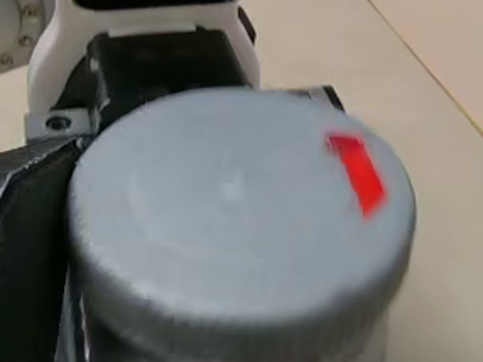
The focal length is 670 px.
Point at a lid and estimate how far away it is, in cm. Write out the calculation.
Position in the image: (237, 212)
Opposite edges: (70, 215), (413, 231)
Apparent size = √((413 - 70)² + (231 - 215)²) = 343 px
True size ≈ 4.4 cm
Depth = focal length · true size / apparent size = 670 · 4.4 / 343 = 8.6 cm
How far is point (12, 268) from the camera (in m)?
0.07
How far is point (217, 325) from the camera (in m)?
0.07
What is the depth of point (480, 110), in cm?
47.5
